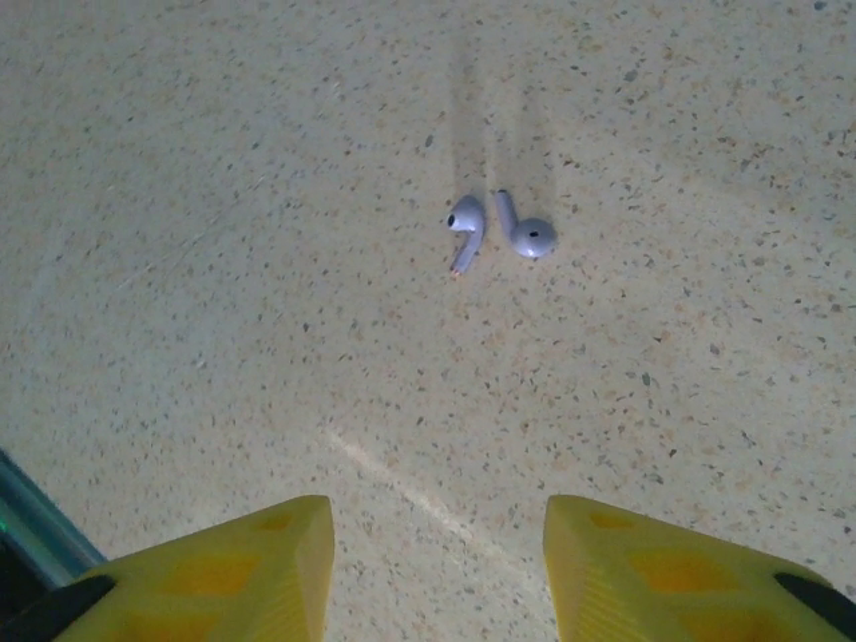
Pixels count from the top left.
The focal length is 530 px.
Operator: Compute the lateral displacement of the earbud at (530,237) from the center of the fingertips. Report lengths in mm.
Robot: right 37
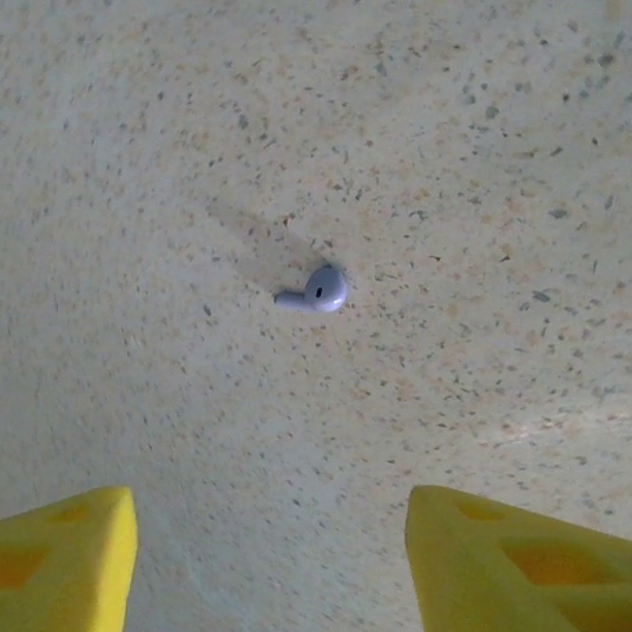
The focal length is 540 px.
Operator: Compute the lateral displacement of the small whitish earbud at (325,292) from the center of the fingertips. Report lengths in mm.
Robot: right 21
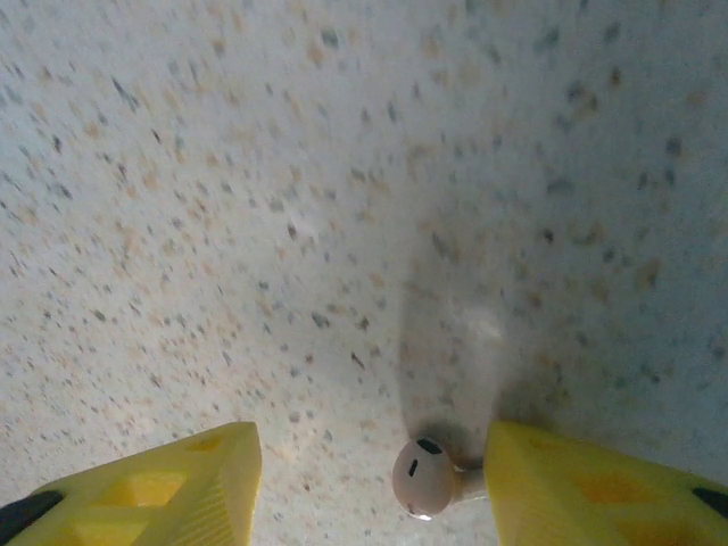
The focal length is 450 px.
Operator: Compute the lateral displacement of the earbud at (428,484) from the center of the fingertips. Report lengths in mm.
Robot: right 12
